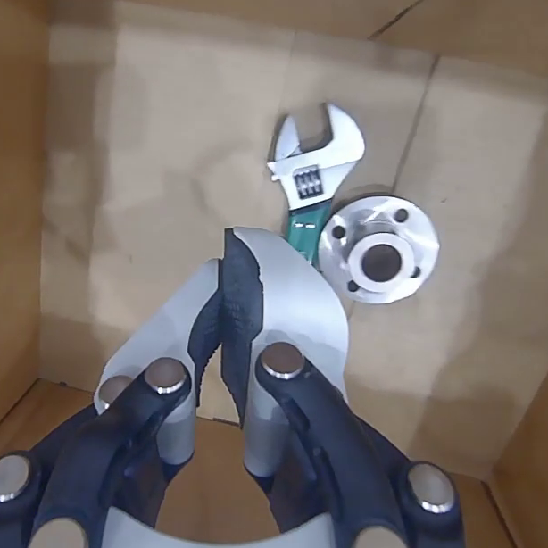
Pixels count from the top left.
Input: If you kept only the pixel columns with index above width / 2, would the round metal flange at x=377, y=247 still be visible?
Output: Yes.
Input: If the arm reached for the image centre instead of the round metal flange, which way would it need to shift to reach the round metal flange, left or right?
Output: Right.
